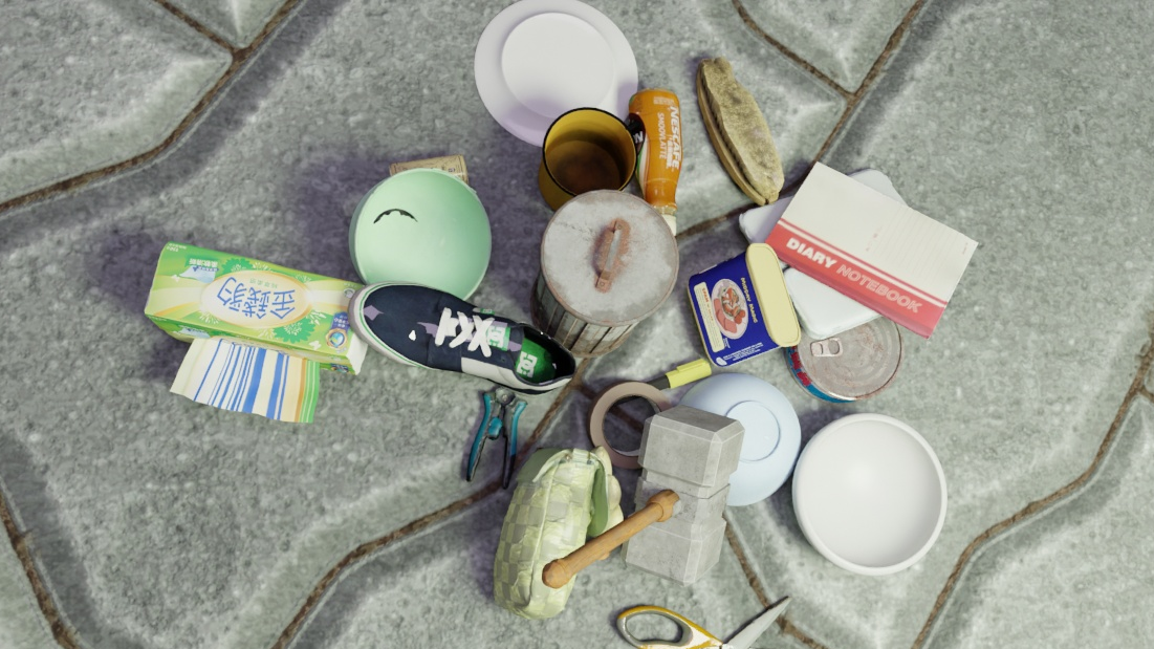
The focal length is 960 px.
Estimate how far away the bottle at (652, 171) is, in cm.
108.8
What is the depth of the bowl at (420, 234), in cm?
99.8
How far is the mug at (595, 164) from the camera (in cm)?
105.4
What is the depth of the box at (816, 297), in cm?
110.5
